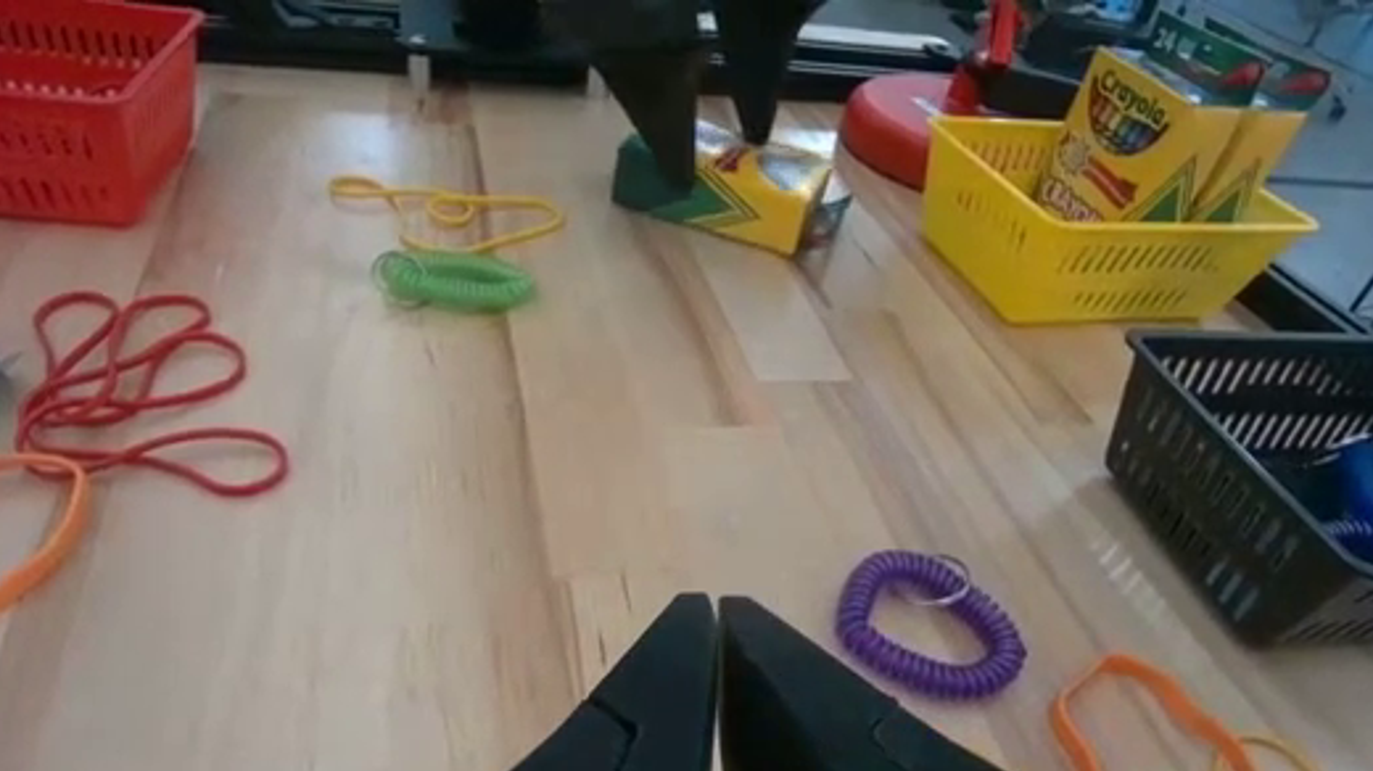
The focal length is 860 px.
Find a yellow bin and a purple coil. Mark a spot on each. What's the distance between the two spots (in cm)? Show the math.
Yellow bin: at (1060, 273), depth ≈ 37.2 cm
Purple coil: at (954, 682), depth ≈ 23.6 cm
Offset in the image plane ≈ 17.5 cm
Depth offset = 37.2 - 23.6 = 13.6 cm
Distance = √(offset in the image plane² + depth offset²) = √(17.5² + 13.6²) = 22.2 cm
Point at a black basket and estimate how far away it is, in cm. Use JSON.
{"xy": [1247, 405], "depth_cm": 32.2}
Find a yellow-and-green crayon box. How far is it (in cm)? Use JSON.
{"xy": [1160, 101], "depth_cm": 37.0}
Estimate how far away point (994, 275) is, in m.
0.396
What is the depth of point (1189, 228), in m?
0.367
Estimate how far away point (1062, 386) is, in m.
0.366
